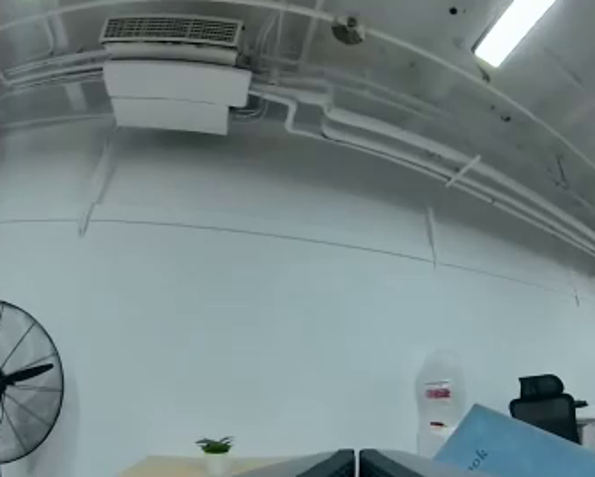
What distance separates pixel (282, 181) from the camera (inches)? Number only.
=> 83.4
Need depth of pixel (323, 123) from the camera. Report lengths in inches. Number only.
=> 72.9
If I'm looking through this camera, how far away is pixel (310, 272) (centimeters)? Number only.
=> 174.4
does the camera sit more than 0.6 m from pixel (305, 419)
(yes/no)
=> yes
